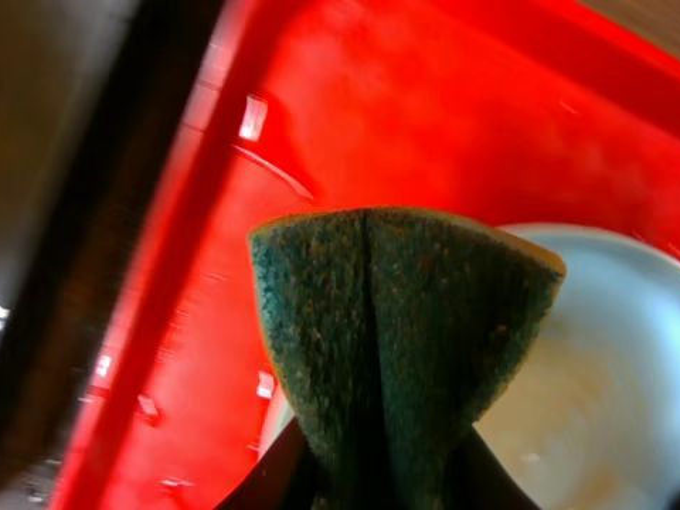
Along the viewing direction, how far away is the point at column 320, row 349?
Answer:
About 6.7 cm from the camera.
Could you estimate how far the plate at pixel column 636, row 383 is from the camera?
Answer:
That's 17.0 cm.
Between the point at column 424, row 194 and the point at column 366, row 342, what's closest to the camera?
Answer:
That's the point at column 366, row 342.
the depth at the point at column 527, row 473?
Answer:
I'd say 18.0 cm.
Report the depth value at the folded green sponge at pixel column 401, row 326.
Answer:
Depth: 6.5 cm.
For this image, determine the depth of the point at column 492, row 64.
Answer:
Its depth is about 15.1 cm.
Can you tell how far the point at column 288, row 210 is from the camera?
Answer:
It's 16.5 cm away.
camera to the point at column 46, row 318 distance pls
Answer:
The depth is 17.6 cm.
